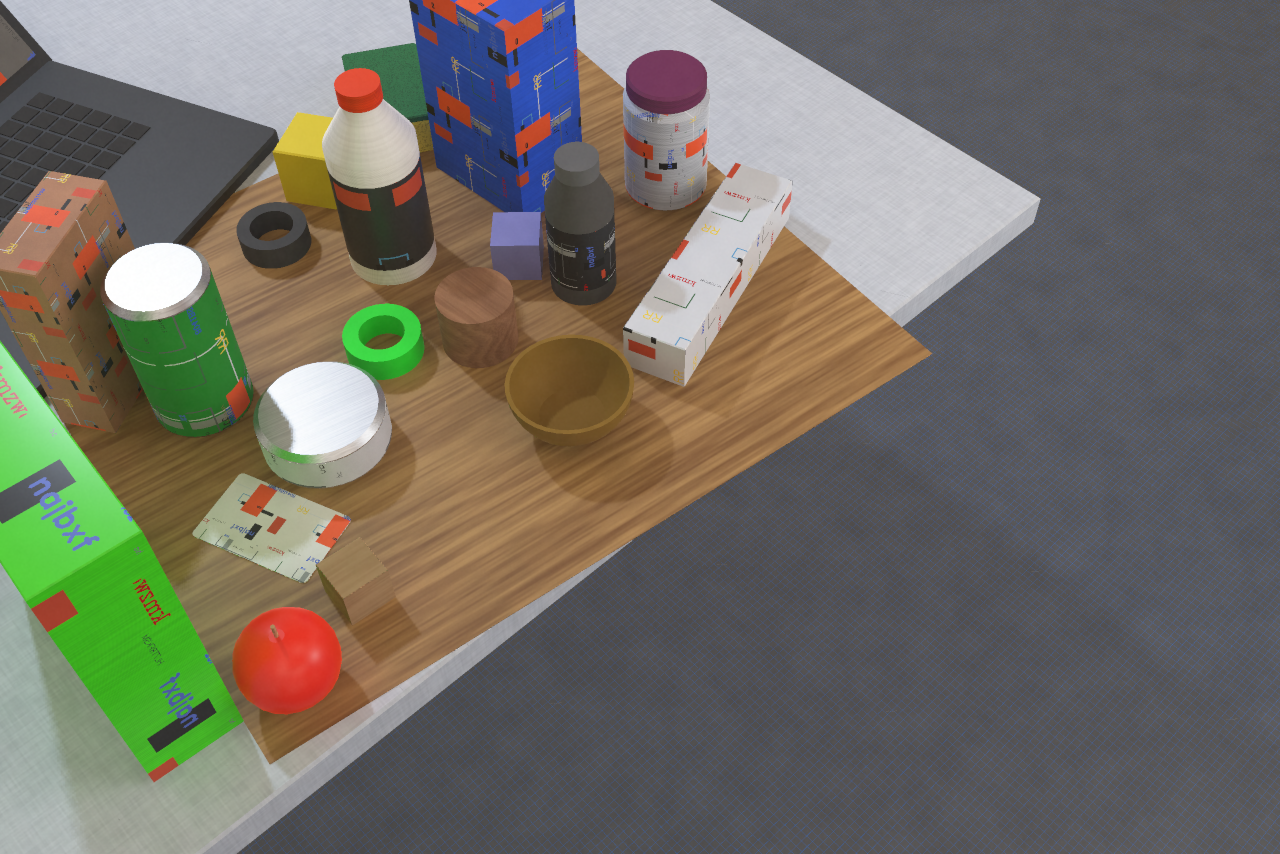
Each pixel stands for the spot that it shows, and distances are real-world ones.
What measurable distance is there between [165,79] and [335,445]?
18.37 inches

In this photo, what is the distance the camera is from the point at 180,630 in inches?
26.94

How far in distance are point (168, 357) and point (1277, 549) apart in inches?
55.90

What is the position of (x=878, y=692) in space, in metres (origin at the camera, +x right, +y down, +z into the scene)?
(0.281, 0.313, 1.595)

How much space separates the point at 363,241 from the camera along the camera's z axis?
0.956m

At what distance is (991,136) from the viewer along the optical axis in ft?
7.251

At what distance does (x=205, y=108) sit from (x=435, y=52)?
0.806 feet

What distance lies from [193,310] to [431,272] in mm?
216

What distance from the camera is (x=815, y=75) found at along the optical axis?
1135 mm

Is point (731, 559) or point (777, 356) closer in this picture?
point (777, 356)

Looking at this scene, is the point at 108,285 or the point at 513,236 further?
the point at 513,236

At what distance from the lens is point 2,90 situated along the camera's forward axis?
43.52 inches

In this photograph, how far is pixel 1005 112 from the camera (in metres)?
2.247

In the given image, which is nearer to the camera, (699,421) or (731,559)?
(699,421)

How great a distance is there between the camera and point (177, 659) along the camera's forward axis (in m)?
0.697

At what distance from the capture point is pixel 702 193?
103.5cm

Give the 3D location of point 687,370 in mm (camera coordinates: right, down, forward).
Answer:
(32, -38, 917)
